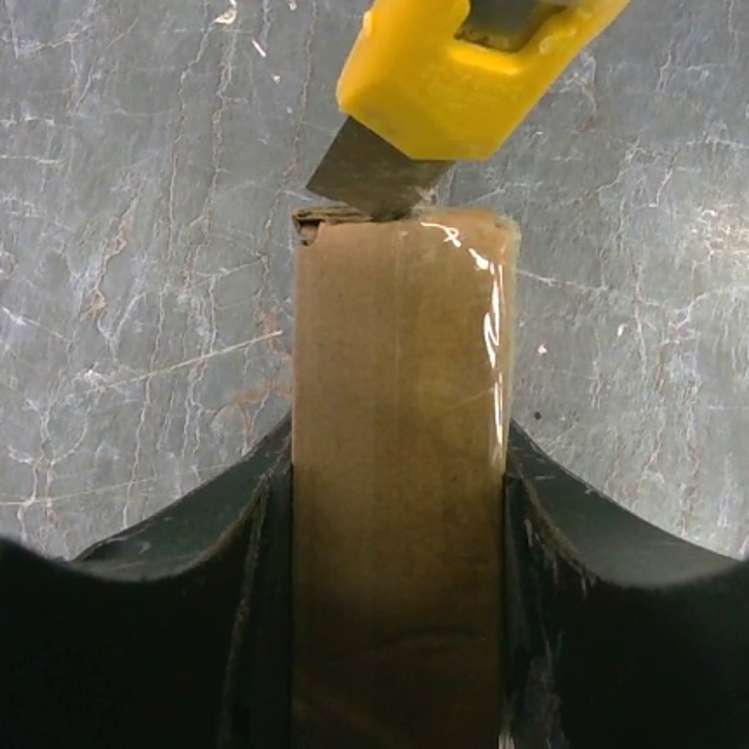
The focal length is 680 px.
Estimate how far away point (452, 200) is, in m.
0.23
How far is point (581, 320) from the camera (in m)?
0.23
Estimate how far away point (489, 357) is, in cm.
10.1
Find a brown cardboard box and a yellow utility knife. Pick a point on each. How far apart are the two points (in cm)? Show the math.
Brown cardboard box: at (404, 313), depth ~ 10.1 cm
Yellow utility knife: at (489, 2), depth ~ 6.3 cm
Gap across the image ~ 2.9 cm
Depth gap = 10.1 - 6.3 = 3.8 cm
Distance = sqrt(gap across the image**2 + depth gap**2) = sqrt(2.9**2 + 3.8**2) = 4.8 cm
